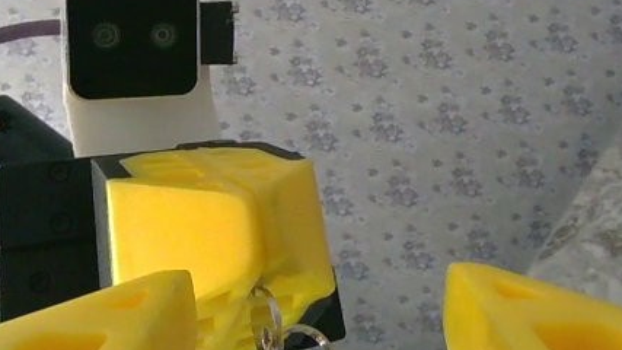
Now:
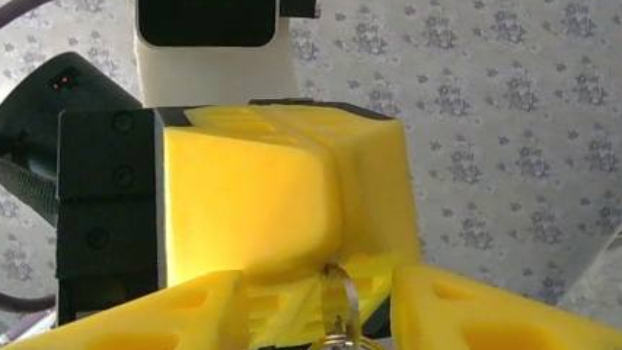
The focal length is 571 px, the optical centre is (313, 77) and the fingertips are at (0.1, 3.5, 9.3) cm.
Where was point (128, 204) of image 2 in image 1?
[68, 249]
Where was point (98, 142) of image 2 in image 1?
[36, 192]
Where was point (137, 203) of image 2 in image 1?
[76, 247]
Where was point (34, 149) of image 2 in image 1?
out of view
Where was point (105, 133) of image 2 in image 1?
[42, 183]
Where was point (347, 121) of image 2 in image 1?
[266, 163]
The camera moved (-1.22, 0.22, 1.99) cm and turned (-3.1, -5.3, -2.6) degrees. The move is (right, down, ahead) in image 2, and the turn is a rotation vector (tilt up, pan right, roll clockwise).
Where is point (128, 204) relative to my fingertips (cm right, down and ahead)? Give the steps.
Match in image 1: (68, 249)
Lens distortion: small
Corrected for the turn = (68, 249) rotated by (3.1, 5.3, 2.6) degrees = (125, 201)
Disparity in x = 125 - 128 = -3 px, too small to triangulate
Depth by eye ≈ 15.4 cm
Right of the camera = (x - centre x) · depth / focal length = (128 - 313) · 15.4 / 571 = -5.0 cm
Down from the camera = (y - centre y) · depth / focal length = (204 - 77) · 15.4 / 571 = 3.4 cm
From the fingertips = (right, down, depth) - fingertips = (-5.0, 3.4, 15.4) - (0.1, 3.5, 9.3) = (-5.1, -0.1, 6.1) cm
Between the fingers? no
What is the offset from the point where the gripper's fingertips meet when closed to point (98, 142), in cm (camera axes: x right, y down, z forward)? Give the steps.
Match in image 1: (36, 192)
Lens distortion: small
Corrected for the turn = (36, 192) rotated by (3.1, 5.3, 2.6) degrees = (97, 145)
Disparity in y = 145 - 142 = 3 px, too small to triangulate
Depth by eye ≈ 15.4 cm
Right of the camera = (x - centre x) · depth / focal length = (98 - 313) · 15.4 / 571 = -5.8 cm
Down from the camera = (y - centre y) · depth / focal length = (142 - 77) · 15.4 / 571 = 1.8 cm
From the fingertips = (right, down, depth) - fingertips = (-5.8, 1.8, 15.4) - (0.1, 3.5, 9.3) = (-5.9, -1.7, 6.1) cm
Between the fingers? no
